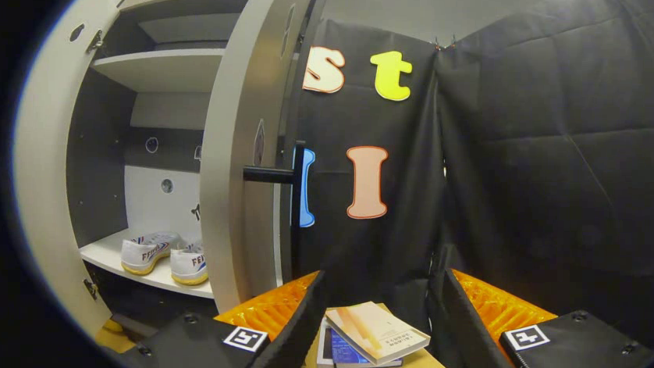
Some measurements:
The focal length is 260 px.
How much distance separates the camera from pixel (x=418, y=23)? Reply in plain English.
Pixel (x=418, y=23) is at a depth of 95.3 cm.
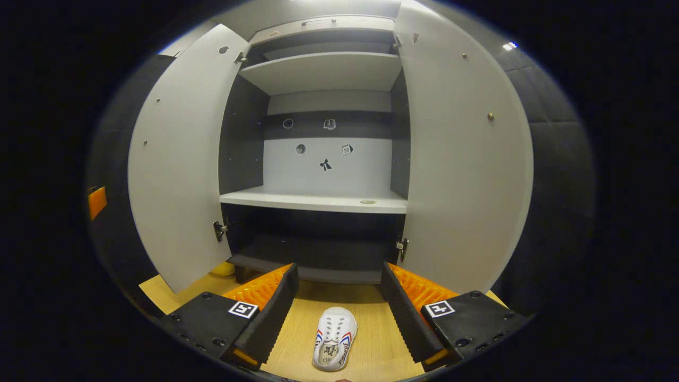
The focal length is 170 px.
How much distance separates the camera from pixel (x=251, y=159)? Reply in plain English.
Pixel (x=251, y=159) is at a depth of 52.6 cm.
